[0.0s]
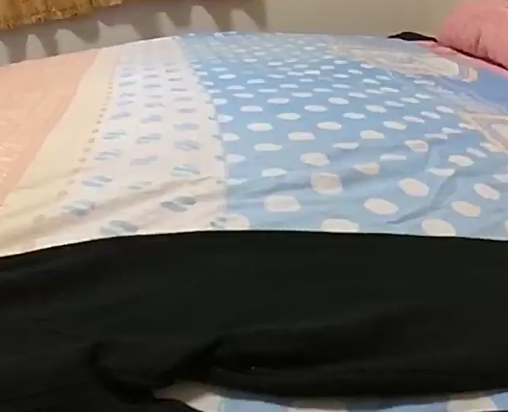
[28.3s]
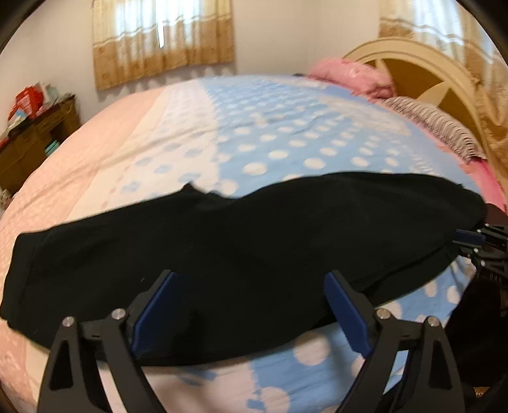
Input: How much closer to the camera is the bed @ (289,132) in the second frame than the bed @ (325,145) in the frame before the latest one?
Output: 14.6 centimeters.
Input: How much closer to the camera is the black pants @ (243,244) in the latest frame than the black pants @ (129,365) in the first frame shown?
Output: 5.8 centimeters.
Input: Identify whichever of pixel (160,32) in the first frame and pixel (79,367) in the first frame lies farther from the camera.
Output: Pixel (160,32) in the first frame.
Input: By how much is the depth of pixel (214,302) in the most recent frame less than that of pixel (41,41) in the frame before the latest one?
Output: 189.7 centimeters.
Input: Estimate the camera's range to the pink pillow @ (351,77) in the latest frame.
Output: Approx. 92.1 centimeters.
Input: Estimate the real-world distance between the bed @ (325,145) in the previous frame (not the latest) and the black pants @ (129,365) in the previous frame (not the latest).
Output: Approx. 35.9 centimeters.
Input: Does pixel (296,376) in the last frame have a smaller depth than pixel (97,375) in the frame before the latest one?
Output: Yes.
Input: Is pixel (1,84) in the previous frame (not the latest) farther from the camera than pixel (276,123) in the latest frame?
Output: Yes.
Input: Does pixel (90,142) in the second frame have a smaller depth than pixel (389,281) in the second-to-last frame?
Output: No.
